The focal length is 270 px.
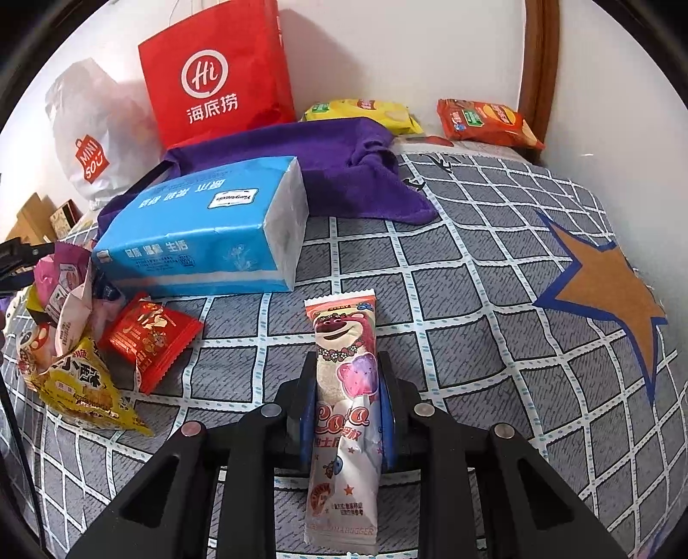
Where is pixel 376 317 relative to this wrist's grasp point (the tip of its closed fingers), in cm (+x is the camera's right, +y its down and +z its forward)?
(1.3, -2.3, 1.1)

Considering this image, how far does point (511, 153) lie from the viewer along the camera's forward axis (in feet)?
1.089

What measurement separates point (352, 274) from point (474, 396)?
0.322ft

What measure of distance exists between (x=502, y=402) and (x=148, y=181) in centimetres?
47.1

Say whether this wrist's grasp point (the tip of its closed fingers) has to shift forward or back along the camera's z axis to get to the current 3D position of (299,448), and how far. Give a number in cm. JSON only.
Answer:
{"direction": "back", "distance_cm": 6.2}

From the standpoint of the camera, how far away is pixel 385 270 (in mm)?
161

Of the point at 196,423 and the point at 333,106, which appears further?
the point at 333,106

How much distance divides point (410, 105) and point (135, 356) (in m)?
0.535

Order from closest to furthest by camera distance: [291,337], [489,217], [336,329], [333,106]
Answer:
[336,329] < [291,337] < [489,217] < [333,106]

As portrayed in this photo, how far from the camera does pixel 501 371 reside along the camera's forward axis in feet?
0.360

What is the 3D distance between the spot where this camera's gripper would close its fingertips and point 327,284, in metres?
0.052

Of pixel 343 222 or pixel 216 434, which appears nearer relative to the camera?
pixel 216 434

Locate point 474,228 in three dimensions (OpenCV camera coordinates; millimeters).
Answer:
(95, -49, 182)

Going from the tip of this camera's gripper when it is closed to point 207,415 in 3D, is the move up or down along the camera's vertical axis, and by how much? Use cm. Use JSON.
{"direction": "down", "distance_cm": 2.3}

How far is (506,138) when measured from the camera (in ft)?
1.115

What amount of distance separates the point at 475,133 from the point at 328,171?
31.9cm

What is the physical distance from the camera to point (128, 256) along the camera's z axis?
0.410 ft

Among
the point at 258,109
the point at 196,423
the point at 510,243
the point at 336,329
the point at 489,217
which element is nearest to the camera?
the point at 196,423

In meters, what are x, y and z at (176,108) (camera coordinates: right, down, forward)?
(-0.278, -0.298, 0.281)

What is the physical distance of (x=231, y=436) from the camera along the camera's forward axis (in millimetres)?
68

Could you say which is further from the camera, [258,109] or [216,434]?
[258,109]

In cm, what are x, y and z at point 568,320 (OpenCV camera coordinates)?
(13.5, 1.7, 12.1)

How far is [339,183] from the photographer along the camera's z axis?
185 millimetres

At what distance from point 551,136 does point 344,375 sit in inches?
22.62

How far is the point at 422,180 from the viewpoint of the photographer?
22.5cm

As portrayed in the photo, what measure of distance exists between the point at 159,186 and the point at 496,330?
0.254 m

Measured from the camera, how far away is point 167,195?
0.142 metres
